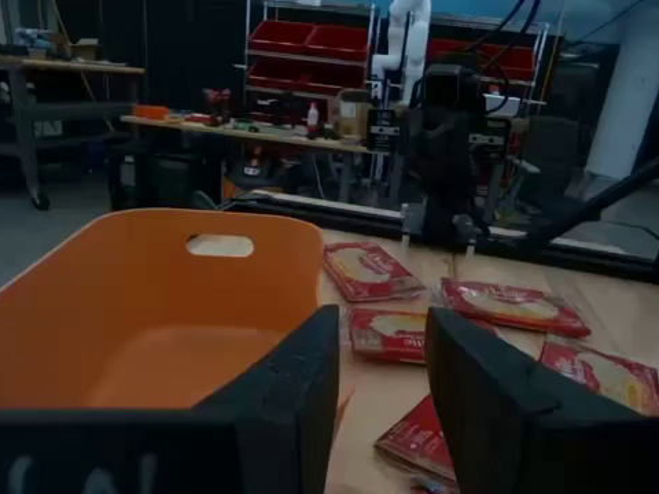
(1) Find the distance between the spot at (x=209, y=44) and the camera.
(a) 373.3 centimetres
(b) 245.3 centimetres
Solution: a
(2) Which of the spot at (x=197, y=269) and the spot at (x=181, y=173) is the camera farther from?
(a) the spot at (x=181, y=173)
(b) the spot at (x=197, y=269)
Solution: a
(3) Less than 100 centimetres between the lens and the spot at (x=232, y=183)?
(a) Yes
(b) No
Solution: b
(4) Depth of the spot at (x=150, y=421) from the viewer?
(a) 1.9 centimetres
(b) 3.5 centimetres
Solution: b
